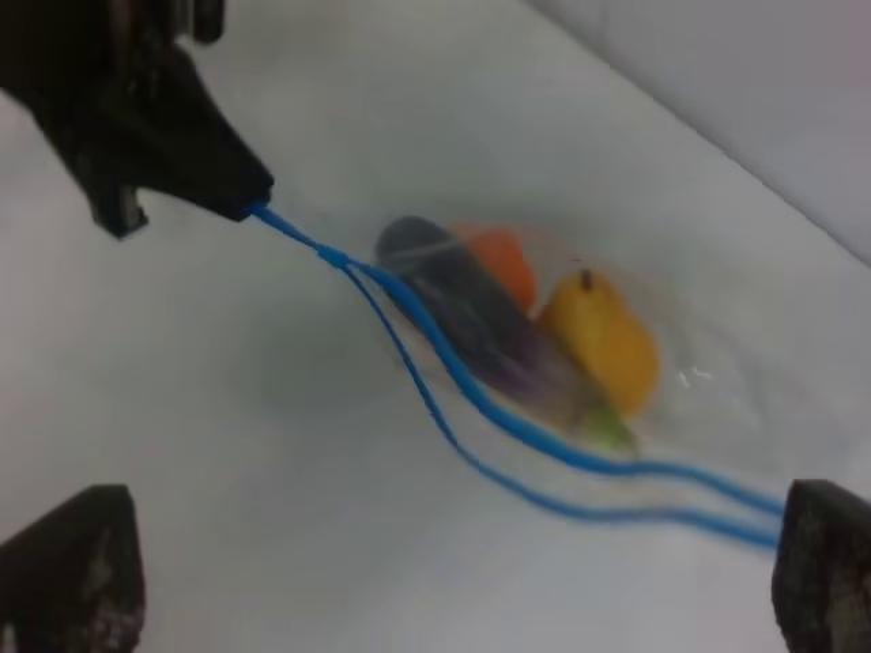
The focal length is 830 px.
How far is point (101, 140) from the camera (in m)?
0.359
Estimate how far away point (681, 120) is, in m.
0.597
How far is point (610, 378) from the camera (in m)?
0.450
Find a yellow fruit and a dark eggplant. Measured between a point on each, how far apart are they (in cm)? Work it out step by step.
Yellow fruit: at (599, 342), depth ≈ 44.0 cm
Dark eggplant: at (463, 306), depth ≈ 44.9 cm
Gap in the image plane ≈ 7.4 cm
Depth gap = 44.9 − 44.0 = 0.9 cm
Total distance = √(gap in the image plane² + depth gap²) = √(7.4² + 0.9²) = 7.5 cm
